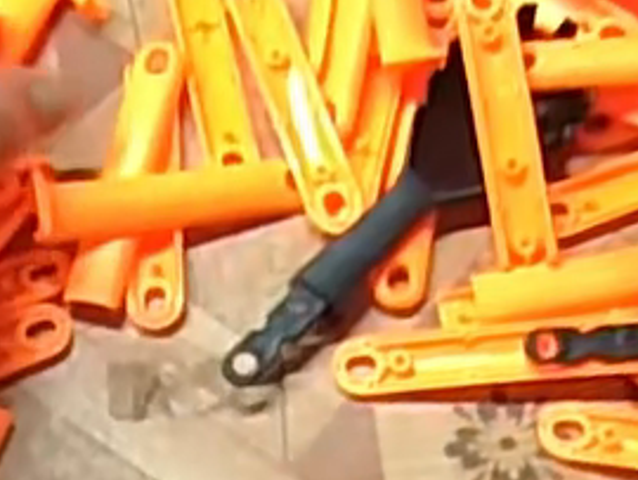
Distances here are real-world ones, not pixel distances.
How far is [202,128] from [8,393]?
0.283 feet

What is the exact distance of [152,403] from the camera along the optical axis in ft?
1.127

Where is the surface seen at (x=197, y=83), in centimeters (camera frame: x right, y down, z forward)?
(-3.2, -4.1, 38.1)

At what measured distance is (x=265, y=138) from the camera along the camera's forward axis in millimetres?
373

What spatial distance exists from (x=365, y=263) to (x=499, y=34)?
0.221 feet

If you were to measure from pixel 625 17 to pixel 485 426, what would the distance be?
0.374 ft

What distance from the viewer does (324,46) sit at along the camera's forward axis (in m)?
0.378

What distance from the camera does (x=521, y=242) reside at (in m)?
0.354

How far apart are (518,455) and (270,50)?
0.124 metres

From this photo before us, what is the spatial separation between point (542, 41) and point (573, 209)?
1.77 inches

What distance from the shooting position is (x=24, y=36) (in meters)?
0.379

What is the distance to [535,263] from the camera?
0.354 m

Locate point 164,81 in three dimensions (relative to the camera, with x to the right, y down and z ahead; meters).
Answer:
(-0.041, -0.041, 0.374)

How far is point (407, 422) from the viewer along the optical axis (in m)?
0.344

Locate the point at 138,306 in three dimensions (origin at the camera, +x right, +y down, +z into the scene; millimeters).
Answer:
(-45, 16, 353)

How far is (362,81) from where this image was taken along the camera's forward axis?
1.228ft

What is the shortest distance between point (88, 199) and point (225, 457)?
0.071 m

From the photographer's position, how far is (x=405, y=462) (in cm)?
34.0

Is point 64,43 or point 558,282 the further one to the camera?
point 64,43
